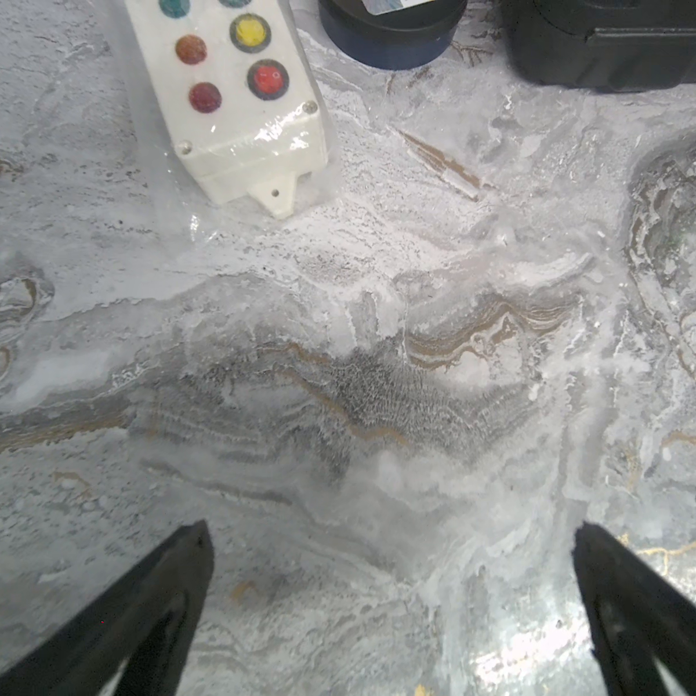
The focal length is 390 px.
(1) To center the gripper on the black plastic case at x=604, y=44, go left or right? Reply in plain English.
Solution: In the photo, the black plastic case at x=604, y=44 is found to the right of the gripper.
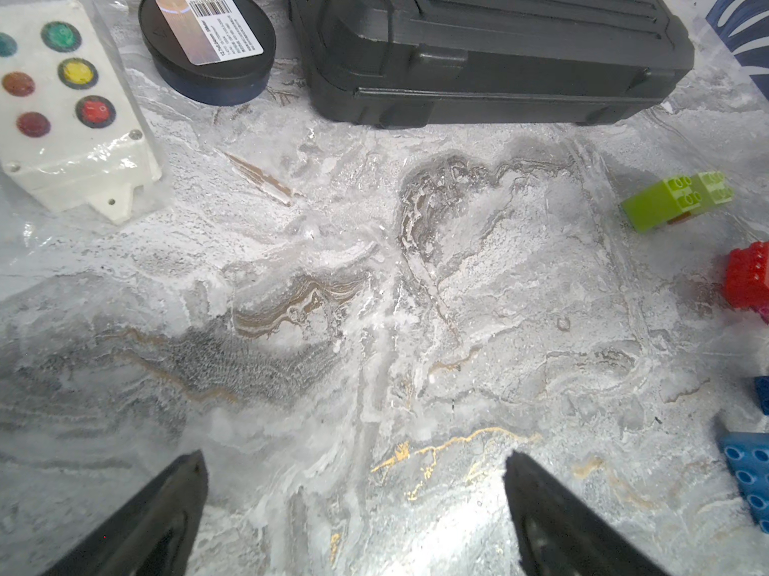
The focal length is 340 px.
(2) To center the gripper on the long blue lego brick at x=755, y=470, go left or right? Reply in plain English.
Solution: In the photo, the long blue lego brick at x=755, y=470 is found to the right of the gripper.
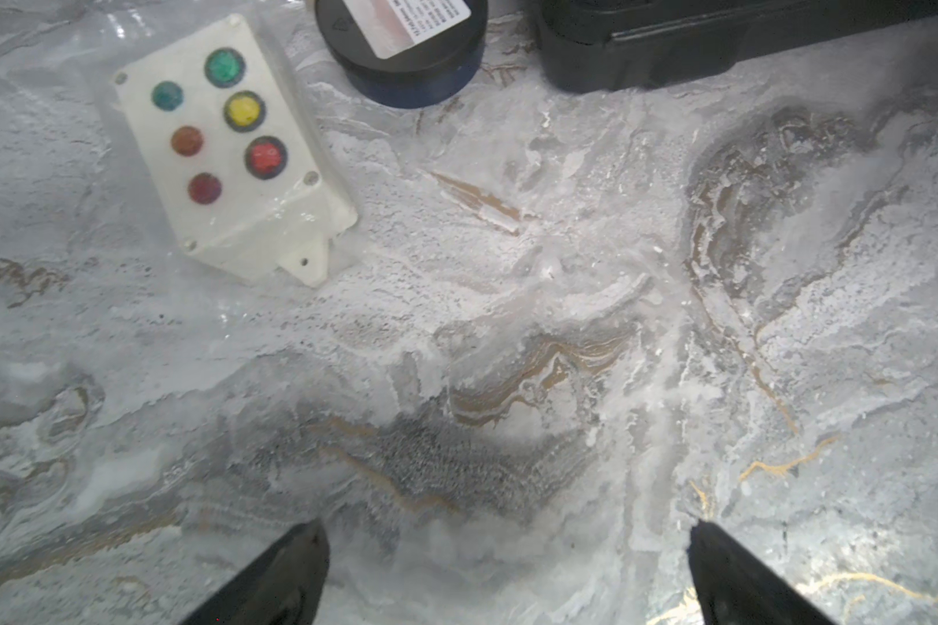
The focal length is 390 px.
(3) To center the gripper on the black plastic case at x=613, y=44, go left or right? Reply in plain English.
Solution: In the photo, the black plastic case at x=613, y=44 is found to the right of the gripper.
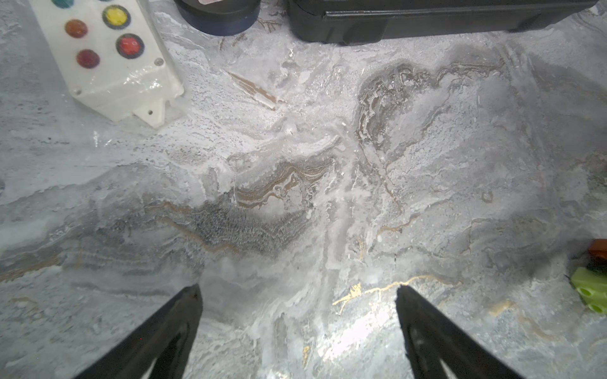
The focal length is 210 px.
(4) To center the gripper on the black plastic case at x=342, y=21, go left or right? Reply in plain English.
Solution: In the photo, the black plastic case at x=342, y=21 is found to the right of the gripper.
